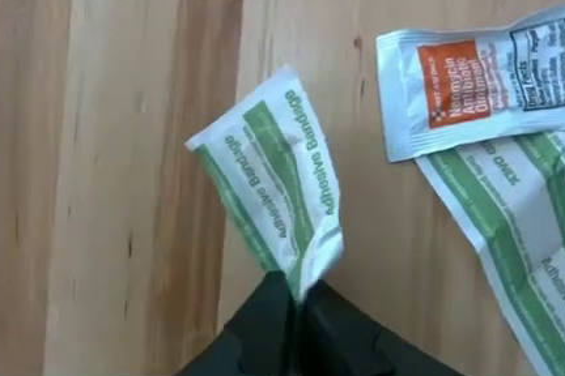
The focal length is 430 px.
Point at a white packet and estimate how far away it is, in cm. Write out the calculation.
Position in the image: (447, 99)
Edge pixels: (505, 27), (522, 133)
Size in pixels = √((522 - 505)² + (133 - 27)²) = 107 px
True size ≈ 1.9 cm
Distance = focal length · true size / size in pixels = 430 · 1.9 / 107 = 7.6 cm
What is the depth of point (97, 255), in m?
0.079
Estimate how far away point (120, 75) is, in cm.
7.5
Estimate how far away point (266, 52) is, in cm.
7.5
